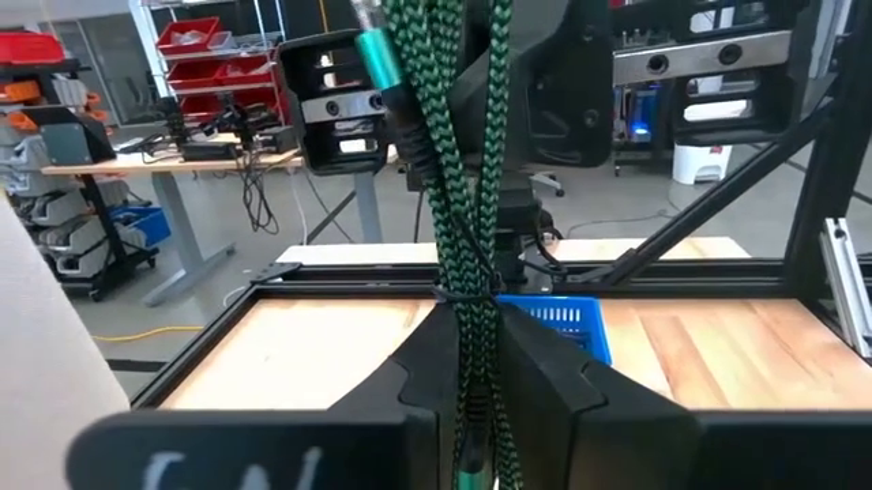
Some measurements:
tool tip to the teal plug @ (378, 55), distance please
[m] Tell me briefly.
0.065 meters.
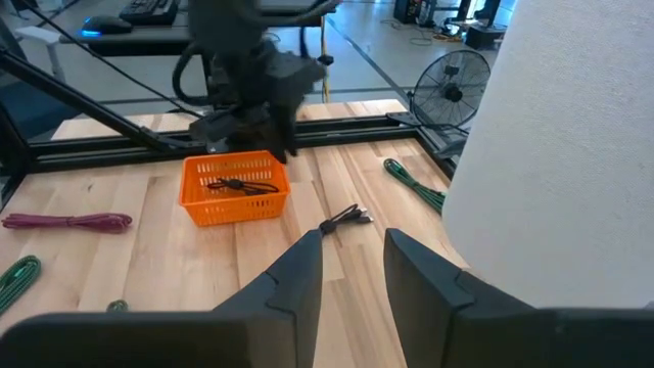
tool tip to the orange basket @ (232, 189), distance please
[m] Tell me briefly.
0.442 meters.
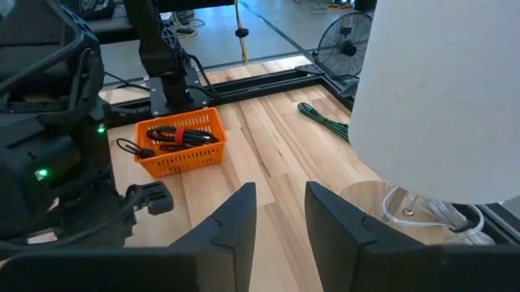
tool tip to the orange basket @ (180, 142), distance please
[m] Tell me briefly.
0.394 meters.
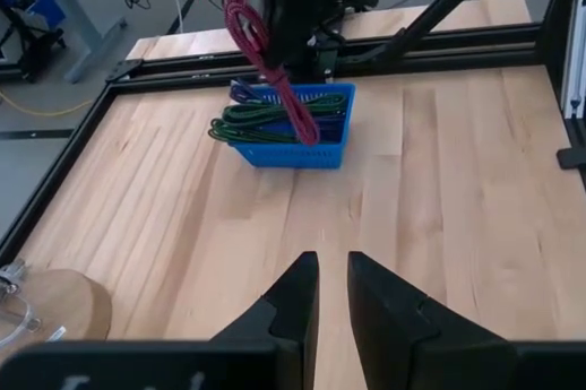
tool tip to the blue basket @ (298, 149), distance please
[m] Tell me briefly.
0.355 meters.
